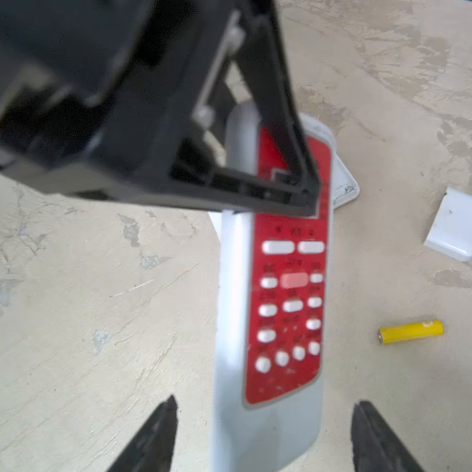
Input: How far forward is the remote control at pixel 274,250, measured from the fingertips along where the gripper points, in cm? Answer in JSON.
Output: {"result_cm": 4.7}
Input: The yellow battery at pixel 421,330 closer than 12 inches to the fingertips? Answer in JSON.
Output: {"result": true}
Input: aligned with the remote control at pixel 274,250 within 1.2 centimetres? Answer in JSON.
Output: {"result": false}
